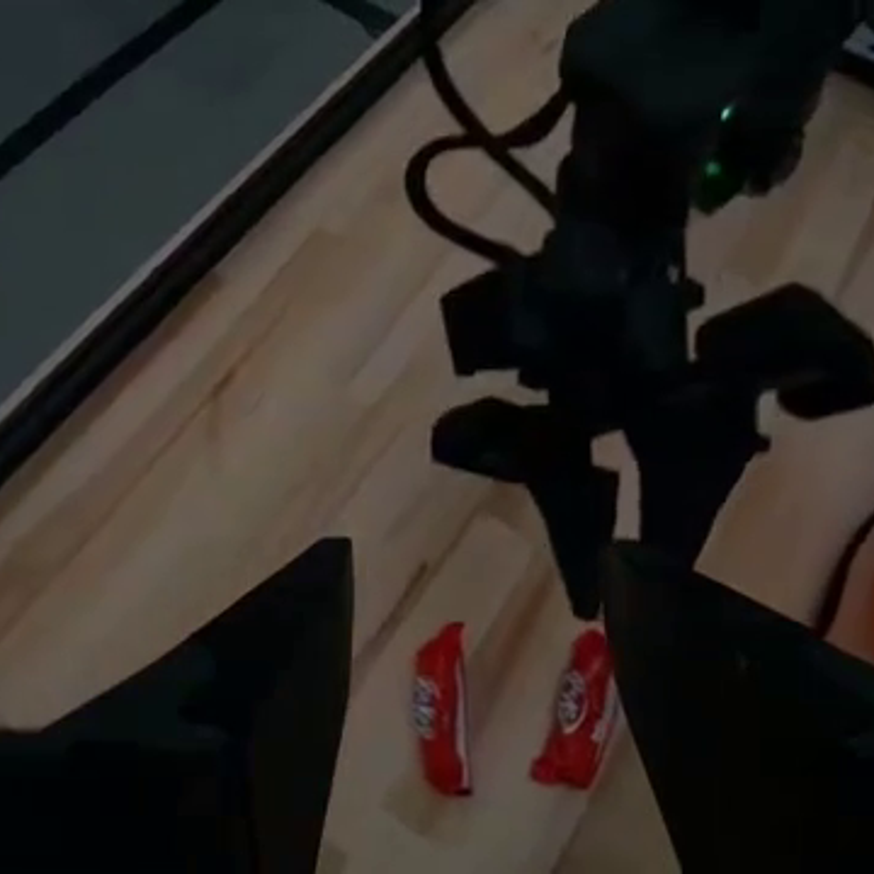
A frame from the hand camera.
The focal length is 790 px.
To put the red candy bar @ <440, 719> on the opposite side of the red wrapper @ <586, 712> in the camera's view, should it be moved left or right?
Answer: right
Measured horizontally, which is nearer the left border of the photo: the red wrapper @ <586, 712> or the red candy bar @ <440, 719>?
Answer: the red candy bar
